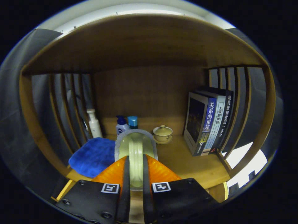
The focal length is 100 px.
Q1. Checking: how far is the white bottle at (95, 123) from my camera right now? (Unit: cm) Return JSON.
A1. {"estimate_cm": 38.6}

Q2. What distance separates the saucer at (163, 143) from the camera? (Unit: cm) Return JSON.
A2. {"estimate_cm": 42.4}

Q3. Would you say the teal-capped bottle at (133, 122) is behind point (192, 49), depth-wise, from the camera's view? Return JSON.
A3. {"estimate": true}

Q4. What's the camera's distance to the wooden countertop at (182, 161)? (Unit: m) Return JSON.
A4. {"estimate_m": 0.317}

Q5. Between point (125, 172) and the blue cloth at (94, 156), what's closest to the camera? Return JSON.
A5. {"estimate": "point (125, 172)"}

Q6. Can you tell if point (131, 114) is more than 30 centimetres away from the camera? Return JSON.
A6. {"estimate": true}

